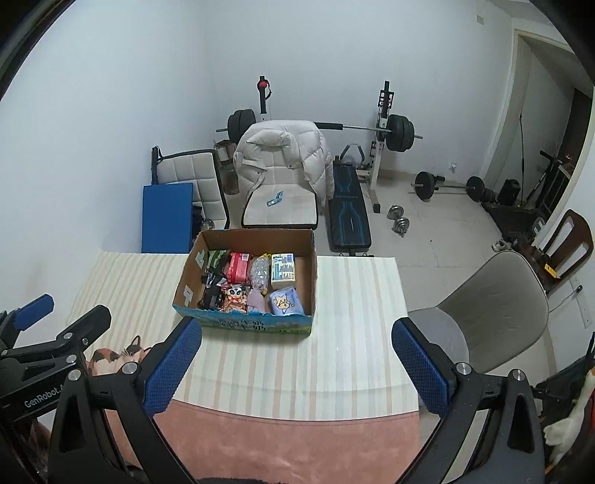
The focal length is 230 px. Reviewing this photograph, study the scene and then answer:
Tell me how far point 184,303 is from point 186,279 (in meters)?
0.065

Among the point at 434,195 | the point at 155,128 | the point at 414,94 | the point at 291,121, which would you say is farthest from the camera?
the point at 434,195

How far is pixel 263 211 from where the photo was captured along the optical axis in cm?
130.6

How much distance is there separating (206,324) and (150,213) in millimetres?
823

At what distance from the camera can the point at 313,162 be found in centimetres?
129.7

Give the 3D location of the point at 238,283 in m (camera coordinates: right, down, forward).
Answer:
(-0.157, 0.088, 0.632)

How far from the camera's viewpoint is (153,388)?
61 millimetres

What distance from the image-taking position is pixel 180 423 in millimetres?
385

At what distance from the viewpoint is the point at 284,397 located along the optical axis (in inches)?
17.57

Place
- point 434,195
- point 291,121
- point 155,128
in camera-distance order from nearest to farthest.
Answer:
point 155,128
point 291,121
point 434,195

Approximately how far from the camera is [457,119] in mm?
1584

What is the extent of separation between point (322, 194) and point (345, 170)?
66.5cm

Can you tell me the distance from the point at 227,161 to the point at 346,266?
1.658 m

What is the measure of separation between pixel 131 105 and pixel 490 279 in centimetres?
174.0

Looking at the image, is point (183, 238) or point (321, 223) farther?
point (321, 223)

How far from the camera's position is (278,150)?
130.8cm

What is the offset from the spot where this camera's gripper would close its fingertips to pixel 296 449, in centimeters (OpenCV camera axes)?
(0.5, 38.7, 23.2)

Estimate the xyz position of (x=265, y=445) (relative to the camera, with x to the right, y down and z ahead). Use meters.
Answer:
(-0.063, 0.419, 0.368)

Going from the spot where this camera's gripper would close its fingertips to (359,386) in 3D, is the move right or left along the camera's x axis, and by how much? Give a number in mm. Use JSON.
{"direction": "right", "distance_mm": 149}

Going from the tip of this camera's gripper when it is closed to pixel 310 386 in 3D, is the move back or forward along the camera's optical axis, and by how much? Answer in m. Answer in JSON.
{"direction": "forward", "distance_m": 0.332}

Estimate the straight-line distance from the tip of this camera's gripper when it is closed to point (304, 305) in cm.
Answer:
46.2

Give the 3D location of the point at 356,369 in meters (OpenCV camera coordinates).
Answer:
(0.145, 0.275, 0.478)

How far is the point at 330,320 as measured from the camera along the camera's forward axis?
0.566m

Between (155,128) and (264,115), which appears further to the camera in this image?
(264,115)

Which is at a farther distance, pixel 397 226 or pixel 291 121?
pixel 397 226

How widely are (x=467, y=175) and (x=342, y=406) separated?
9.231 ft

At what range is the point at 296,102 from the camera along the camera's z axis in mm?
1708
